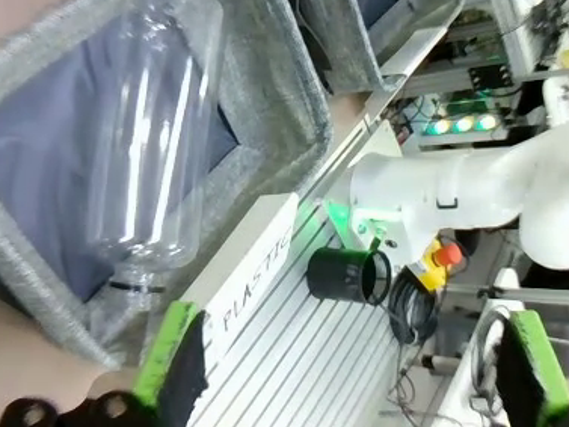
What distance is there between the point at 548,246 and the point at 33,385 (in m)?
0.605

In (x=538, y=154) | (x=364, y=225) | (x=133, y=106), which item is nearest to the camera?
(x=133, y=106)

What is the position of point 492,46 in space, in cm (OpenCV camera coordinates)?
(77.2, -62.0, 186.8)

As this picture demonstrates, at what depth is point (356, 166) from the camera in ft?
2.906

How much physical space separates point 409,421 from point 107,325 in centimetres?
77.2

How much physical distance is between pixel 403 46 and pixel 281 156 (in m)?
0.254

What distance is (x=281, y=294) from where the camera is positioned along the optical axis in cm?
78.7

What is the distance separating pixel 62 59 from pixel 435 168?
58.8cm

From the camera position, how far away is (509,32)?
1639 mm

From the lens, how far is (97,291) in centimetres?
40.5

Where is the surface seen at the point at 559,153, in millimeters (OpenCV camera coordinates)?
(379, -81, 688)

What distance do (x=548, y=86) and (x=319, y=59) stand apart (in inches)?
56.46

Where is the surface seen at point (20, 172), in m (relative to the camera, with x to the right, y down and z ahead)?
(-0.185, -0.027, 0.353)

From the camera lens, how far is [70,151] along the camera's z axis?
1.262 feet

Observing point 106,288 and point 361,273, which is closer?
point 106,288

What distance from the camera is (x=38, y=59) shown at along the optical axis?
349 mm

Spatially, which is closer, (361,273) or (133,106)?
(133,106)

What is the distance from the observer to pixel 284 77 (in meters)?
0.466

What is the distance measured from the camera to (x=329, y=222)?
853mm

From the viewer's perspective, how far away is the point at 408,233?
2.802ft

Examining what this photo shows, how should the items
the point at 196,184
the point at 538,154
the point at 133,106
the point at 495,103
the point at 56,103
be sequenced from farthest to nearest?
the point at 495,103, the point at 538,154, the point at 196,184, the point at 133,106, the point at 56,103

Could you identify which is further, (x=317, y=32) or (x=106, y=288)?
(x=317, y=32)

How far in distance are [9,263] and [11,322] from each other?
111mm
